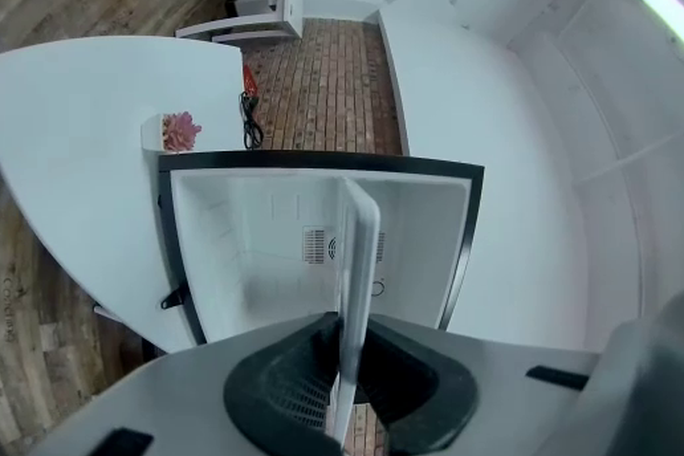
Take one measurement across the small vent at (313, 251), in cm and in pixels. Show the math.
Actual size ≈ 9.1 cm
Edge pixels: (313, 228), (313, 264)
Apparent size = 264 − 228 = 36 px
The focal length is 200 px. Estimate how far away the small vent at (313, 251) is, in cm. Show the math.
Distance = focal length × actual size ÷ apparent size = 200 × 9.1 ÷ 36 = 50.6 cm
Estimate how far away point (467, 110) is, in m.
1.099
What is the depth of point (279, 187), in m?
0.429
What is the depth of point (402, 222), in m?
0.466
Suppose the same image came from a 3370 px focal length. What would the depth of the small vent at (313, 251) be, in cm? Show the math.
Distance = focal length × actual size ÷ apparent size = 3370 × 9.1 ÷ 36 = 851.9 cm
